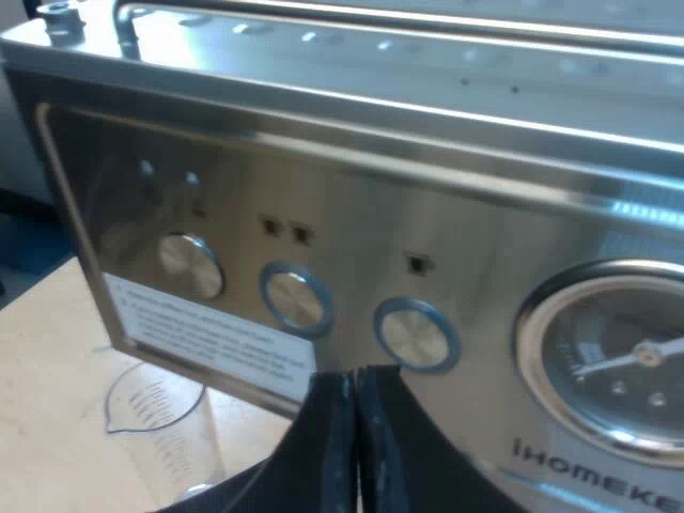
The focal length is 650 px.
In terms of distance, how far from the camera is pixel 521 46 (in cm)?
12.3

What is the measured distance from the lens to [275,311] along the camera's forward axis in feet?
0.510

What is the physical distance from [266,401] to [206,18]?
0.099 meters

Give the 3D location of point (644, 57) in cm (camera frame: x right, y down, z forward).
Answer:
(5.3, -3.8, 11.8)

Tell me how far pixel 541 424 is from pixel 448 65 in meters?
0.074

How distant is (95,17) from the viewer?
15.6 centimetres

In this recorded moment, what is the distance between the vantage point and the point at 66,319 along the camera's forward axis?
569 millimetres

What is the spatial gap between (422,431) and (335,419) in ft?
0.043

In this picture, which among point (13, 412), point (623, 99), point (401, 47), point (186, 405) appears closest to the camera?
point (623, 99)

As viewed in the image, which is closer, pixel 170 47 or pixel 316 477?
pixel 316 477

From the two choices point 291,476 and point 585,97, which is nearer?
point 291,476

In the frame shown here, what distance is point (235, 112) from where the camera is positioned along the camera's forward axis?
0.415 feet

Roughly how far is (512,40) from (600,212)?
1.71 inches

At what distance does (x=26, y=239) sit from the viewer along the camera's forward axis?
72.67 inches

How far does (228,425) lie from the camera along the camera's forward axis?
0.463m

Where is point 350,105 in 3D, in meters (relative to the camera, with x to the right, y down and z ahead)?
(0.000, -0.029, 0.115)

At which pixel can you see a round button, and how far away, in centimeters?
(417,333), 13.7 centimeters

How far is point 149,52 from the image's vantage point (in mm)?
135
